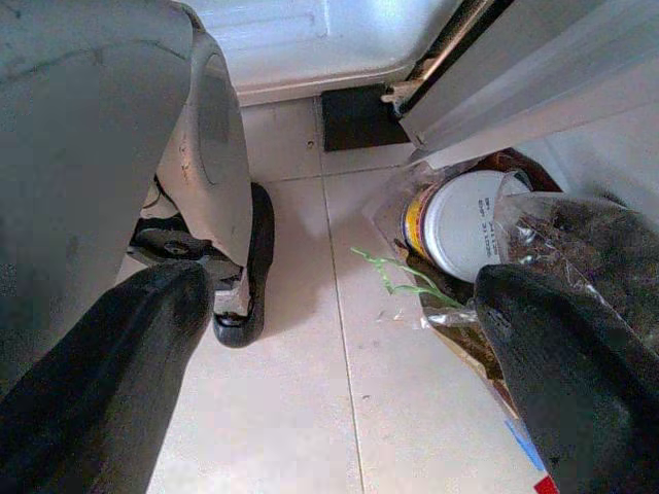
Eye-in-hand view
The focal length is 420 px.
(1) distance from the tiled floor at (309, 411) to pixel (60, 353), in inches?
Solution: 21.7 inches
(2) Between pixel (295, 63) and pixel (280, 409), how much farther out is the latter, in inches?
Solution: 4.9 inches
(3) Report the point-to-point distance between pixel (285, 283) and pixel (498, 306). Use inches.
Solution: 19.3 inches
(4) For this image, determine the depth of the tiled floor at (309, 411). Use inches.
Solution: 22.4 inches
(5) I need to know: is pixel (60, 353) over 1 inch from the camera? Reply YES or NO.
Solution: YES
